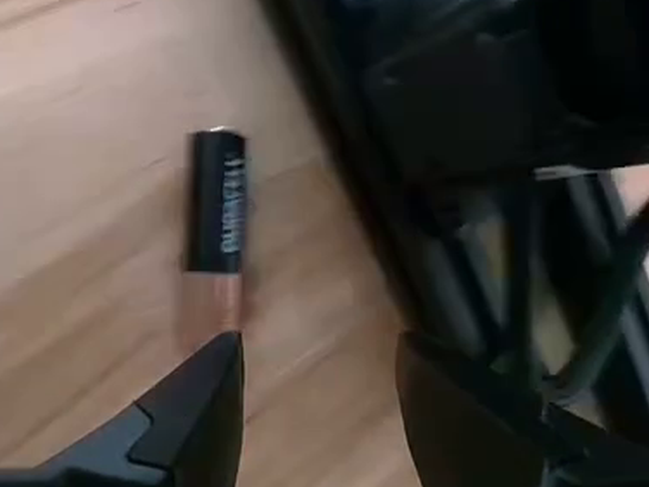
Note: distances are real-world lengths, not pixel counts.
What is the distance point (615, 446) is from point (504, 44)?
63 millimetres

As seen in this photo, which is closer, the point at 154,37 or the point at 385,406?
the point at 154,37

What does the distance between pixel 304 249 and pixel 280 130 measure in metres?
0.032

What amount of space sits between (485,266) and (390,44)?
0.205 ft

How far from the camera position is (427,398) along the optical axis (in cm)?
9.0

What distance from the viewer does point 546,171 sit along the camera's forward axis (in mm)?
103

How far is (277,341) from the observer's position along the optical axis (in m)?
0.147

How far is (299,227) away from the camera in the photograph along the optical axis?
0.150 metres

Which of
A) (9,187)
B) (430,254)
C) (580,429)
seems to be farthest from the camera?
(430,254)

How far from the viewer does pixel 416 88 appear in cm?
11.8

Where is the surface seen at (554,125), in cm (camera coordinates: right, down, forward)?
(3.7, -1.9, 9.6)

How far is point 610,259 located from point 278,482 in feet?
0.376

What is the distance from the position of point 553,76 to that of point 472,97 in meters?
0.017

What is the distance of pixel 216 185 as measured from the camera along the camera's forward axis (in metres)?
0.133

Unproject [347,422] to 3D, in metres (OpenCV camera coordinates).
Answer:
(0.006, 0.050, 0.158)

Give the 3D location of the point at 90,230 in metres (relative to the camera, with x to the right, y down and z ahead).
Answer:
(-0.054, -0.003, 0.125)

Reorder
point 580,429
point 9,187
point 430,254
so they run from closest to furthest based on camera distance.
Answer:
point 580,429
point 9,187
point 430,254

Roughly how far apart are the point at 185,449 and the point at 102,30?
0.104 meters

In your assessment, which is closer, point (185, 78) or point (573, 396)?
point (185, 78)

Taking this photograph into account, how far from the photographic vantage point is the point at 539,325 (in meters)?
0.169

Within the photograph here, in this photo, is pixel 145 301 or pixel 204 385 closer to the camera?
pixel 204 385

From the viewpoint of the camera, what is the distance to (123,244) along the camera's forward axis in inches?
5.06

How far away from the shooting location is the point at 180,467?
2.22 inches
